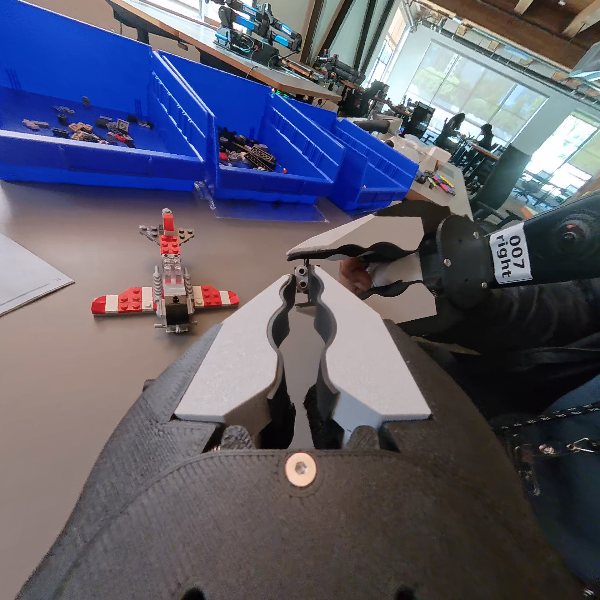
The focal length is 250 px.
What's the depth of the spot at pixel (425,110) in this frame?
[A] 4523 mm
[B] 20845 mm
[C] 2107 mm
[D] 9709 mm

[A] 4523 mm

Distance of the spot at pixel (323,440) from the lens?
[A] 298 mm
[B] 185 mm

[B] 185 mm

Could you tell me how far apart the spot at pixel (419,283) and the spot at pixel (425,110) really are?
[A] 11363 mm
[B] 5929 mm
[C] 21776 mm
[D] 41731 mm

[B] 5929 mm

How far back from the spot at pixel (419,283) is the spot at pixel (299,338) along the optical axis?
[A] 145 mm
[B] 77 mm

[B] 77 mm

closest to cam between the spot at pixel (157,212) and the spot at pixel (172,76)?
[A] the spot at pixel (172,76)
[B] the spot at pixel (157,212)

[B] the spot at pixel (157,212)

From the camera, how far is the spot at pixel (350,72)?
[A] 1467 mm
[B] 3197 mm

[B] 3197 mm

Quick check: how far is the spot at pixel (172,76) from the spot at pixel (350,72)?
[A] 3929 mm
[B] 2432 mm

[A] 3929 mm

